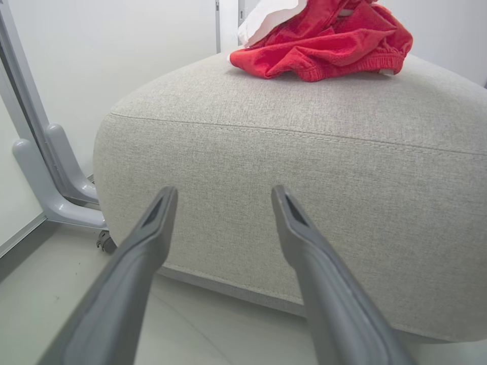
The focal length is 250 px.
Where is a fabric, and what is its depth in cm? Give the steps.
Position in the image: (322, 46)
Opposite edges: (259, 40), (412, 40)
Span in the image = 412 - 259 = 153 px
Real span: about 17.5 cm
Depth = focal length * real span / span in the image = 250 * 17.5 / 153 = 28.6 cm
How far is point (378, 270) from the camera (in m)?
0.246
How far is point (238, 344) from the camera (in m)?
0.381
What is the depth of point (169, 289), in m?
0.461
